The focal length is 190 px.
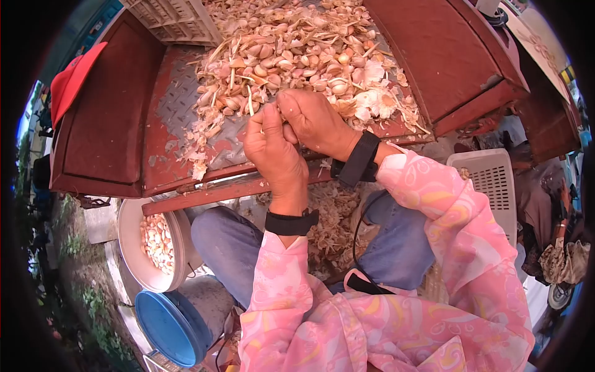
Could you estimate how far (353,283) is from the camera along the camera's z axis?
1.070 ft

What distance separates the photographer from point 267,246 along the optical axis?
235mm

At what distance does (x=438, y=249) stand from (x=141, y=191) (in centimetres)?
58.5

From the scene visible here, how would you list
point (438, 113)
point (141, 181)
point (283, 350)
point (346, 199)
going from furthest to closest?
point (346, 199)
point (141, 181)
point (438, 113)
point (283, 350)

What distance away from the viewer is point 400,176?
0.676 feet

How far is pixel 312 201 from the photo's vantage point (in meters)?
0.671

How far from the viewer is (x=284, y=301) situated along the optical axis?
0.783ft

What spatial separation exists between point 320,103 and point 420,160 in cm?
13.6

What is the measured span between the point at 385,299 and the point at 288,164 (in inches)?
8.79

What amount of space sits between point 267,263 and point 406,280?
26.2 cm

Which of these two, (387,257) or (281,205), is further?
(387,257)

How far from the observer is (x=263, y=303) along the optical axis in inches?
9.04

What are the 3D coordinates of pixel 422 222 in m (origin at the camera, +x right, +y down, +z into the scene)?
(0.187, 0.052, 0.260)

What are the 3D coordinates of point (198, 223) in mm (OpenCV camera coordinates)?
(-201, 64, 320)

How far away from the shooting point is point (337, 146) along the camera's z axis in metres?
0.213

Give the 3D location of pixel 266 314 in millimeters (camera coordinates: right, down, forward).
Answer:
(-53, 172, 220)

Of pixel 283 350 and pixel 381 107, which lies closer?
pixel 283 350

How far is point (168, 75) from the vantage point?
1.146 ft

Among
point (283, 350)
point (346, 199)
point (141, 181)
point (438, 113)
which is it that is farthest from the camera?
point (346, 199)

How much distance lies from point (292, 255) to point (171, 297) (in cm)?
51.4

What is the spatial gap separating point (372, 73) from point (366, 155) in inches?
8.19

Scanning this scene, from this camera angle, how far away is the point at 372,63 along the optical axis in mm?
287
